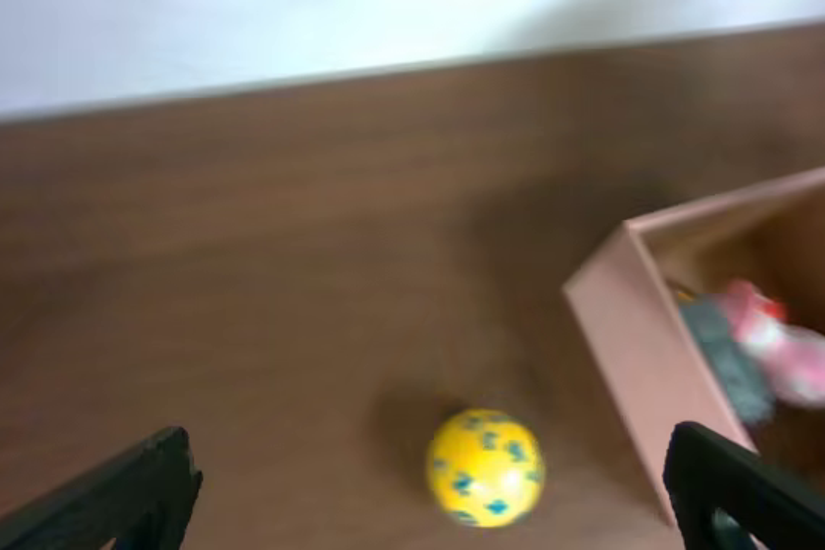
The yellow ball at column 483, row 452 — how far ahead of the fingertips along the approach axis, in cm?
The yellow ball at column 483, row 452 lies ahead of the gripper tips, along the gripper axis, by 13.5 cm.
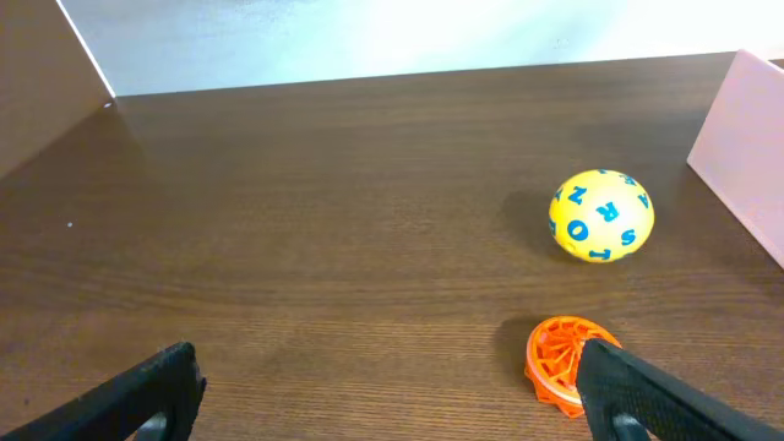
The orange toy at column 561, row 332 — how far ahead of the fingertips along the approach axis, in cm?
The orange toy at column 561, row 332 lies ahead of the gripper tips, along the gripper axis, by 10.6 cm.
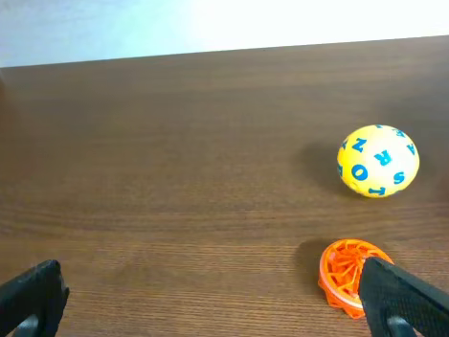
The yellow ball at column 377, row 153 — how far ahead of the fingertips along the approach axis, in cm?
The yellow ball at column 377, row 153 lies ahead of the gripper tips, along the gripper axis, by 16.2 cm.
